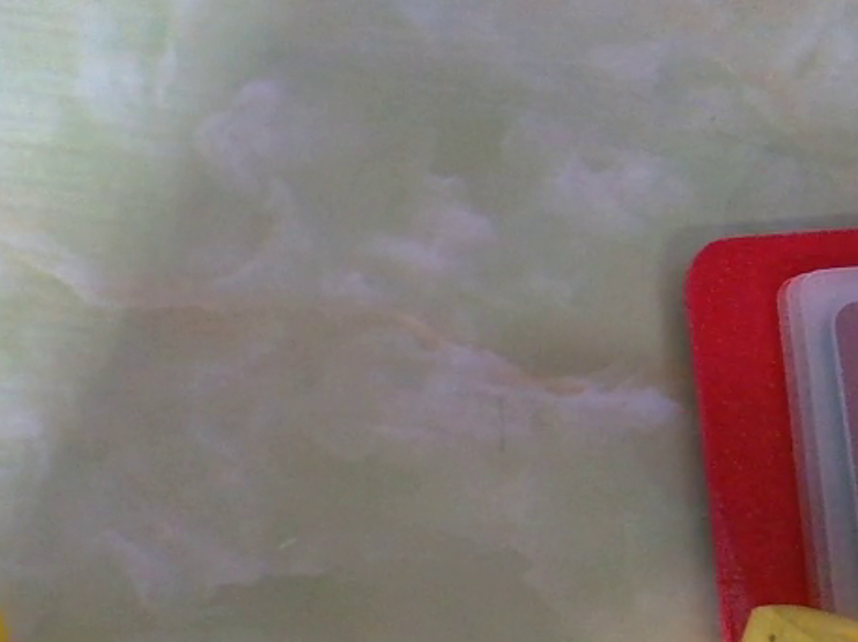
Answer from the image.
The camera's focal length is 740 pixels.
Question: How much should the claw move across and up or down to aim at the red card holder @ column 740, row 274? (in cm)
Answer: 4.9 cm right / 3.6 cm up

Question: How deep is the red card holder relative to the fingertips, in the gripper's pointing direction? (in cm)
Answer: 2.4 cm

